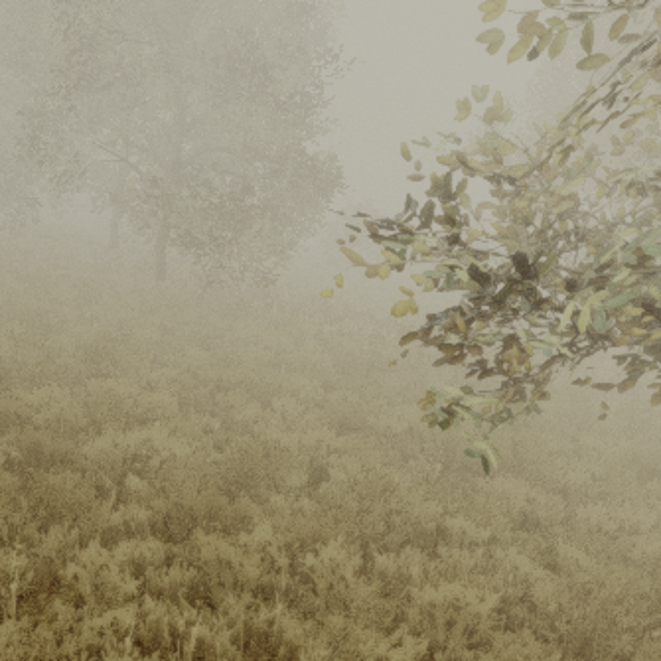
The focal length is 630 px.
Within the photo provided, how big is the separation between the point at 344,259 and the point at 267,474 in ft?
87.6

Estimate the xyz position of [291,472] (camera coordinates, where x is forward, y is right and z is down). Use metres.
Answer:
(7.36, -0.49, 1.72)

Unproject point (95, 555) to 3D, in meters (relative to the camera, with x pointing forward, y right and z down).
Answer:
(4.22, -1.71, 1.62)

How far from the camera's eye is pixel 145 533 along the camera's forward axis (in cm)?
553

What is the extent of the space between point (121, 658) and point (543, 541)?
455cm

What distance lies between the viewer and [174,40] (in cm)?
1909

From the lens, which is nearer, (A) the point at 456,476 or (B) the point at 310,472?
(B) the point at 310,472

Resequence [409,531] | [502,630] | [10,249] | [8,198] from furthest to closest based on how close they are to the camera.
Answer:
[8,198] → [10,249] → [409,531] → [502,630]

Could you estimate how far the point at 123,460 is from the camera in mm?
7124

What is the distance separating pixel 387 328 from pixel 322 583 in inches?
457

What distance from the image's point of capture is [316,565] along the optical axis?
472cm

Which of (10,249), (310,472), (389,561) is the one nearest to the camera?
(389,561)

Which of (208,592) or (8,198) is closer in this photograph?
(208,592)

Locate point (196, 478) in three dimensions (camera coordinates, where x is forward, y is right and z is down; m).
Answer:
(5.80, -1.29, 1.43)

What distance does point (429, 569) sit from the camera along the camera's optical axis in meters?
5.76

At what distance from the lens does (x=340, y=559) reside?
4852 mm

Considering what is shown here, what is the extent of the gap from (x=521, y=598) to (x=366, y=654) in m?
2.19

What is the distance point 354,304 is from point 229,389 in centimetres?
1018

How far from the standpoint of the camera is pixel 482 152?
6.09 m

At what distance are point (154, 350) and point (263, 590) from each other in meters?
7.45

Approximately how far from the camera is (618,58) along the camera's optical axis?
20568 mm

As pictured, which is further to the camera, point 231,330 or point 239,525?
point 231,330

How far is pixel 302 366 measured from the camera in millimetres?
12022
